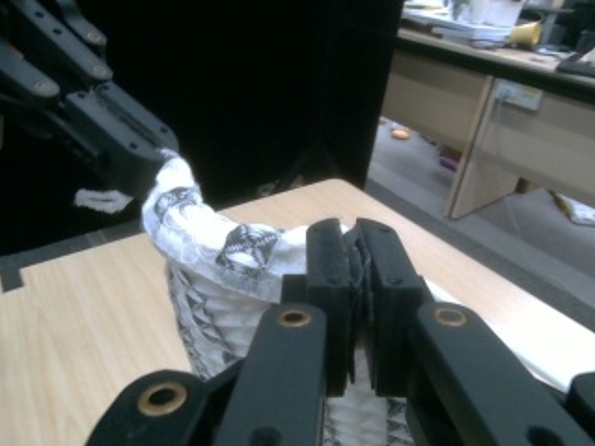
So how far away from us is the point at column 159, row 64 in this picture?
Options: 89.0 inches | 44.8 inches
44.8 inches
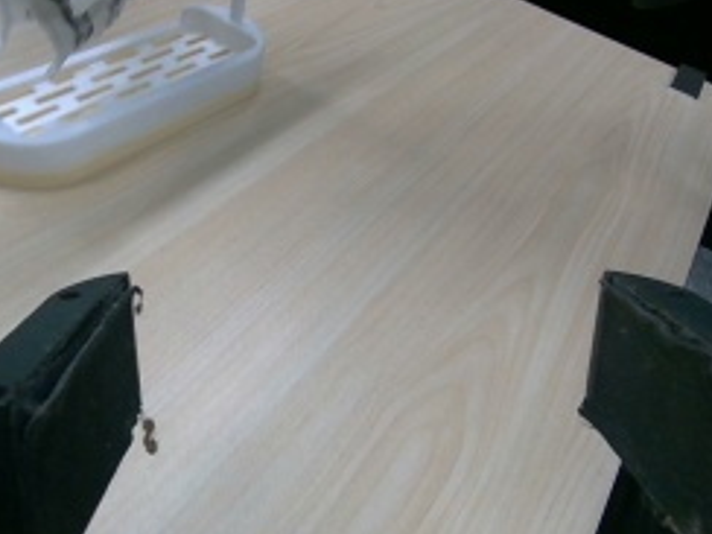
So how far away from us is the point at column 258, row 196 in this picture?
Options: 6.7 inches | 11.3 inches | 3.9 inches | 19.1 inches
11.3 inches
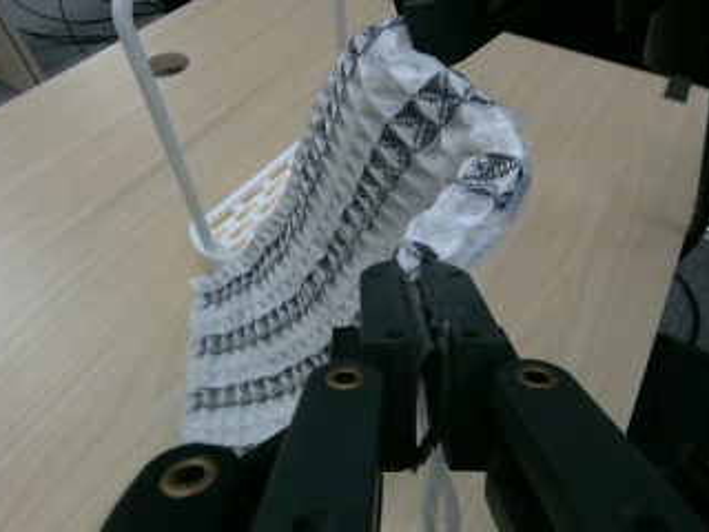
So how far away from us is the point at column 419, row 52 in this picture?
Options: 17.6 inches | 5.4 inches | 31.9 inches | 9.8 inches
5.4 inches
